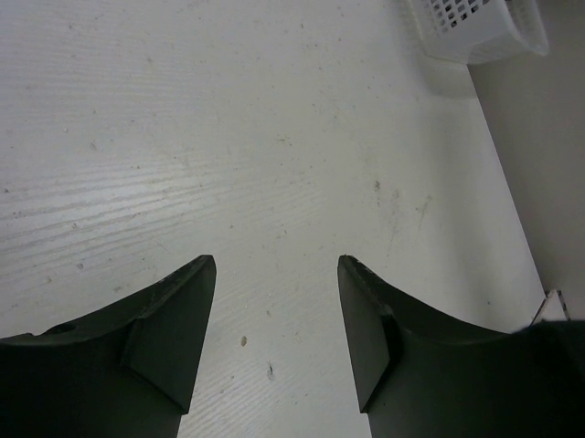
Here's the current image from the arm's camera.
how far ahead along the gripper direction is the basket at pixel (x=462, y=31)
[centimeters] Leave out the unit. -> 38
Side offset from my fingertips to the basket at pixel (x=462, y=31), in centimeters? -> right 22
